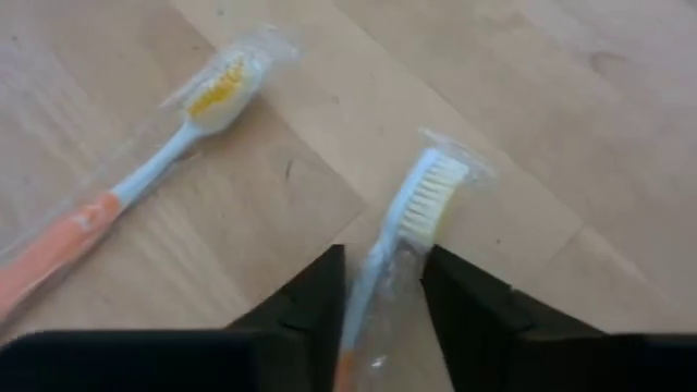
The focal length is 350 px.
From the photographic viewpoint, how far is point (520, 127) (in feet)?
0.297

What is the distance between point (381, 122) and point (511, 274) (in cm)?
4.8

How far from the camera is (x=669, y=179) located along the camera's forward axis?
90 millimetres

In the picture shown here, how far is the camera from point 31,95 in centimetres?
9.2

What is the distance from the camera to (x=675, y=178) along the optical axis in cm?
9.0

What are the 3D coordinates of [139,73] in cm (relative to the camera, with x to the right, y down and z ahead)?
(-5.5, -3.2, 9.0)

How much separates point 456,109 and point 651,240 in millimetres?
59

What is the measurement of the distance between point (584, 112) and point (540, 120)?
14mm

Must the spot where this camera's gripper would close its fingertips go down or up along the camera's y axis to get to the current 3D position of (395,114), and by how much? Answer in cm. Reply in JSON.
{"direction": "up", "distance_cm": 3.9}

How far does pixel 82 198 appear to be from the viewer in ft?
0.284

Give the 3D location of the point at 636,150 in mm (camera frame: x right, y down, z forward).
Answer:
(76, -12, 92)

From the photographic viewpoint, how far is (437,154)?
8.7 centimetres

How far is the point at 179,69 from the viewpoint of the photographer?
3.55 inches

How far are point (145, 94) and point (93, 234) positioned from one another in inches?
1.45

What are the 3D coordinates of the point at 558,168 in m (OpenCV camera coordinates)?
(0.053, -0.007, 0.089)

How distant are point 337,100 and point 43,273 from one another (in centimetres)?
7.9

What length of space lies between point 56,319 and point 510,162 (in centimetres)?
11.2

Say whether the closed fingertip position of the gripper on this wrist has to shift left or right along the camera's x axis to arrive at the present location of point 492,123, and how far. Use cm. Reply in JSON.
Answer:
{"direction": "right", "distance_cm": 2.7}

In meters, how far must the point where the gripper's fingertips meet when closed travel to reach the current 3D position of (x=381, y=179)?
0.033

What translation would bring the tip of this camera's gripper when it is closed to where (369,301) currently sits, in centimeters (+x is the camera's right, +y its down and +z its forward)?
(-0.6, 0.5, -3.0)

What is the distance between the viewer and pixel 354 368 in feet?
0.253

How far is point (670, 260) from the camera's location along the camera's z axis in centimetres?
8.6
